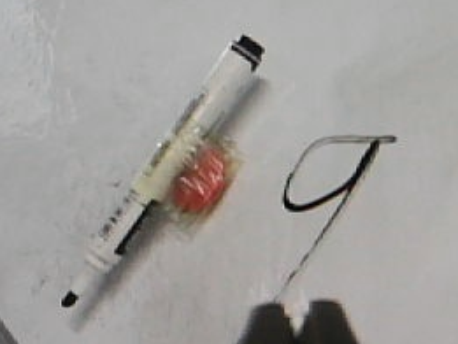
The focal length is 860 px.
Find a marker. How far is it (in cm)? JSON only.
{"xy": [234, 71], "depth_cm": 36.3}
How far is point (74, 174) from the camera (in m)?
0.43
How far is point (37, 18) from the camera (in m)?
0.52
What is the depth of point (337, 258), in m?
0.32
